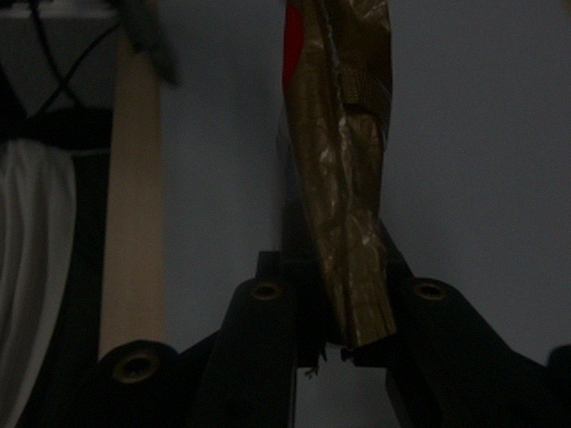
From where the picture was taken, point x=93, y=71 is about 1308 mm away.
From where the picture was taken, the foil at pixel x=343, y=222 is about 78 mm away.
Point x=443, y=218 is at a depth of 367 mm.
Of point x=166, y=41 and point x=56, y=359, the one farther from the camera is point x=166, y=41.
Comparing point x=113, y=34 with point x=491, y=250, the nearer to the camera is point x=491, y=250.
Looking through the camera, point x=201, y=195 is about 361 mm away.
